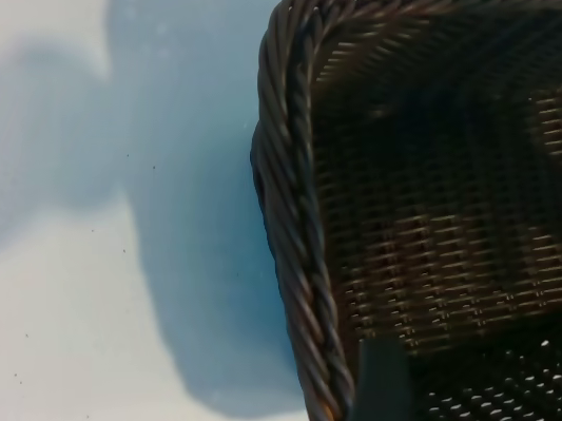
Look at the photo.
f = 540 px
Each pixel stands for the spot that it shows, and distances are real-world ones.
The vector from point (94, 100) to point (560, 326) has a length of 14.0 cm.
Measured in 3D, the distance from point (172, 40) to point (546, 403) is 13.9 cm.
The distance between the camera and point (546, 403) comes out to 14.9 cm.
Between point (560, 326) and point (98, 383), the greater distance from the camera belongs to point (560, 326).
Seen from the camera, point (94, 100) lies at a depth of 13.3 cm.
Point (540, 377) lies at roughly 15.1 cm from the camera.
Along the camera's viewing axis, point (172, 40) is 14.0 cm out.
The depth of point (77, 219) is 13.0 cm.
